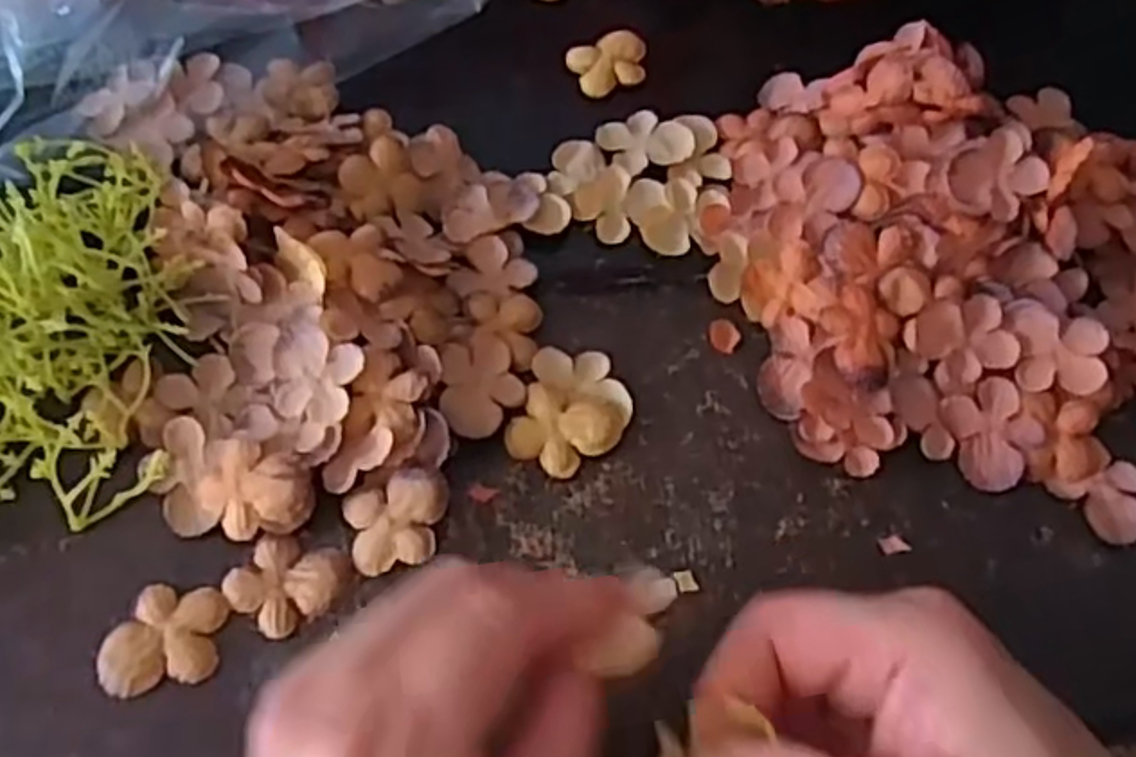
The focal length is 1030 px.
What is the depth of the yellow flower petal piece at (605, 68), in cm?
44.7
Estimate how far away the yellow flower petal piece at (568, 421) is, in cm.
36.2
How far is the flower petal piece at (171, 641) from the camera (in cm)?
31.5
